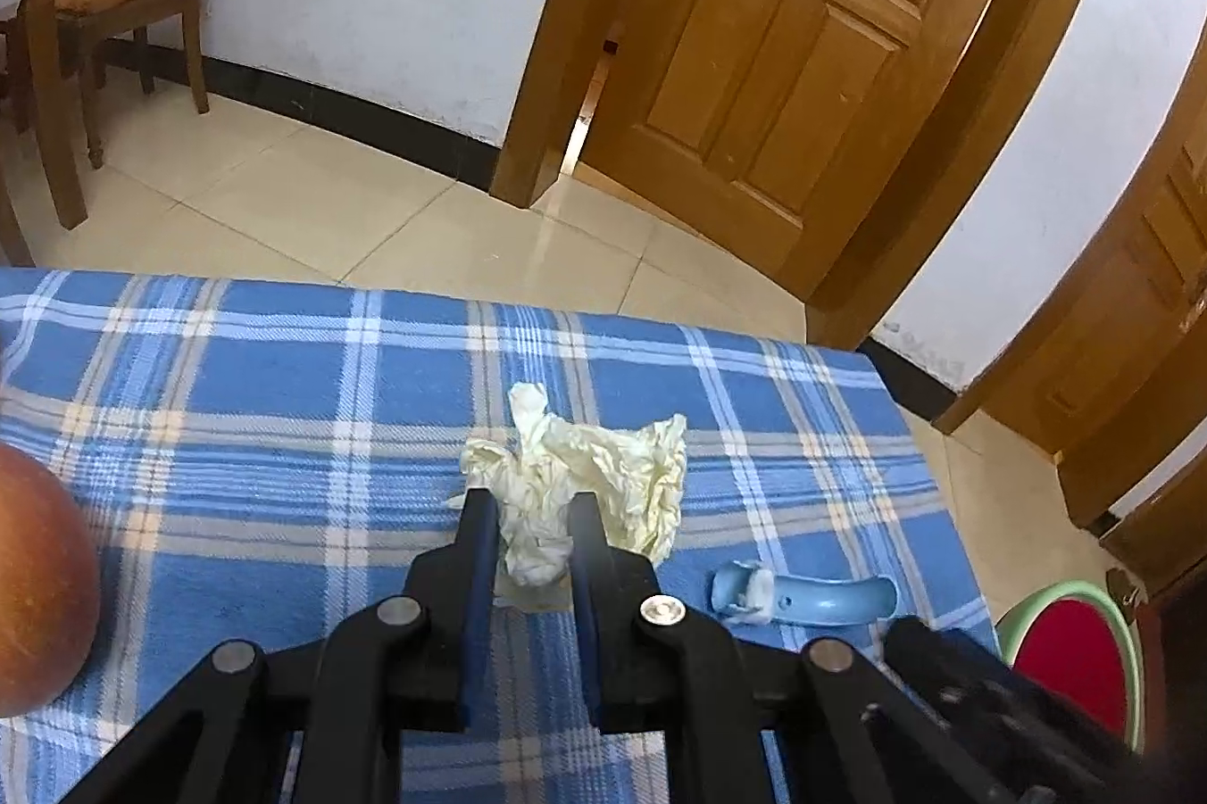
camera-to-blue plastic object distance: 16 centimetres
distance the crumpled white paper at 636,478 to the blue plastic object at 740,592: 7 centimetres
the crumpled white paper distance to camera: 13 centimetres
